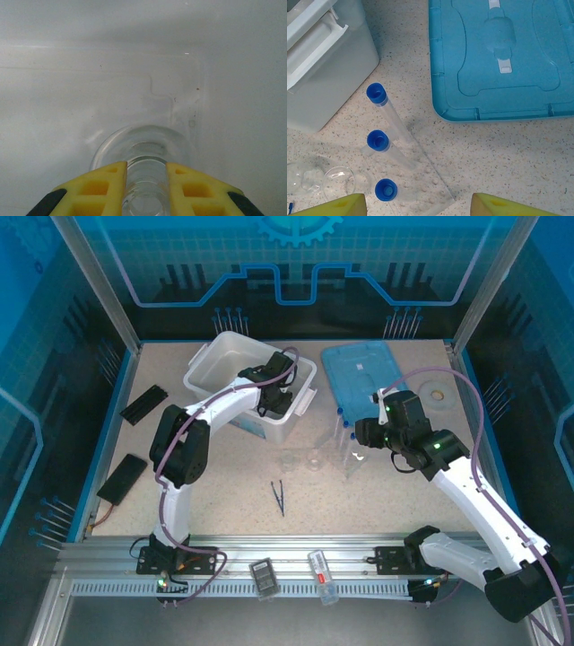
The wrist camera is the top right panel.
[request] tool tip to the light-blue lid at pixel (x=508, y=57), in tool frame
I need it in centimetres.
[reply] 15.3 centimetres to the right; 2.7 centimetres up; 28.8 centimetres forward.
